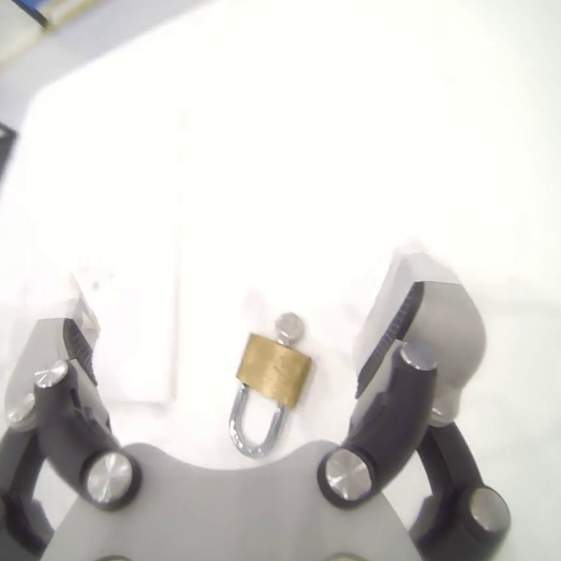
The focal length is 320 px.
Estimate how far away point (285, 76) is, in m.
0.28
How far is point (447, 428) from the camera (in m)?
0.08
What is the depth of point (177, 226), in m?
0.29
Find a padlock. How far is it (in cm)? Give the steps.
Position in the image: (270, 369)
Edge pixels: (245, 455), (292, 313)
Span in pixels = √((292 − 245)² + (455 − 313)²) = 150 px
Real span ≈ 10.1 cm
Depth = focal length × real span ÷ span in pixels = 320 × 10.1 ÷ 150 = 21.5 cm
